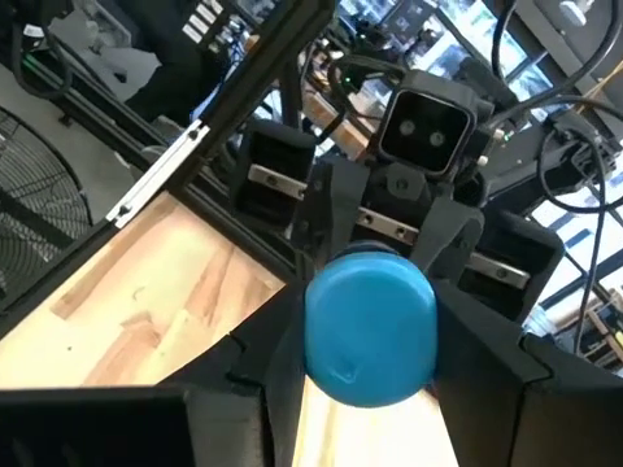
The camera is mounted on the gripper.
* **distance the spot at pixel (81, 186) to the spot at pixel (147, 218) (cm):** 53
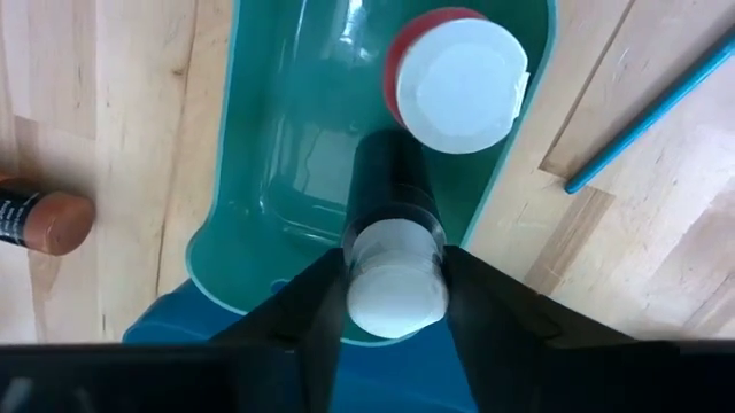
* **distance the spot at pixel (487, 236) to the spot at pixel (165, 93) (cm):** 18
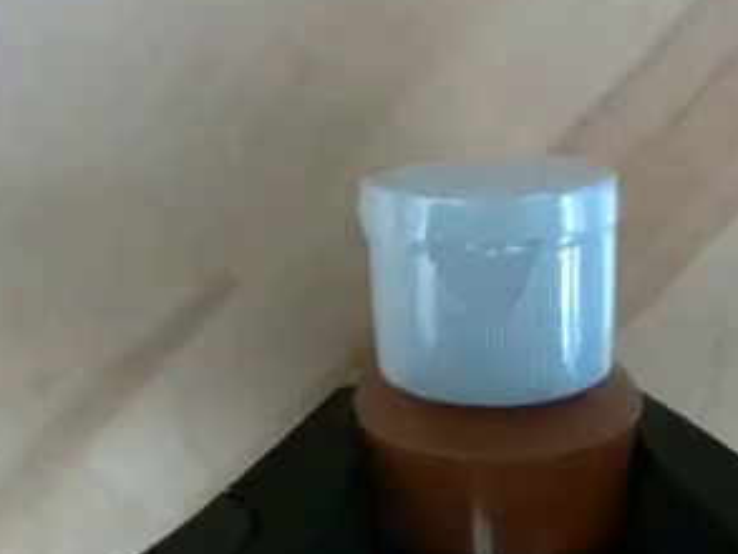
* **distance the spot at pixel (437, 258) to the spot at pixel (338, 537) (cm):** 3
